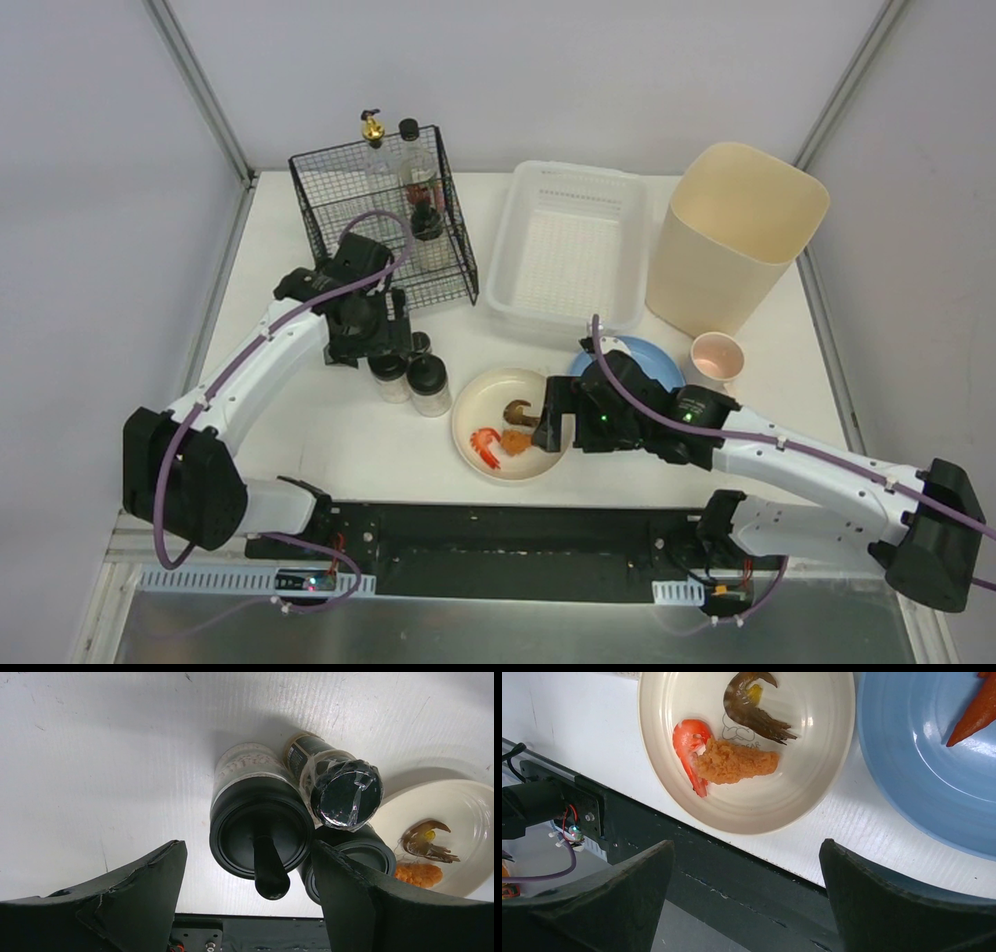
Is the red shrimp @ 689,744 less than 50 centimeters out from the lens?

yep

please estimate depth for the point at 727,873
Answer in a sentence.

From the viewpoint of this photo, the point at 727,873 is 29.8 centimeters away.

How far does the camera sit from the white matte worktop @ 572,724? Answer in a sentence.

From the lens, the white matte worktop @ 572,724 is about 33.8 centimeters away.

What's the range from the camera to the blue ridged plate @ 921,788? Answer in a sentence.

The depth of the blue ridged plate @ 921,788 is 17.3 centimeters.

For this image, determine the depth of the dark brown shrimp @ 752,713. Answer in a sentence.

The dark brown shrimp @ 752,713 is at a depth of 20.9 centimeters.

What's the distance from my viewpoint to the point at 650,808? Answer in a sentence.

The photo places the point at 650,808 at a depth of 32.7 centimeters.

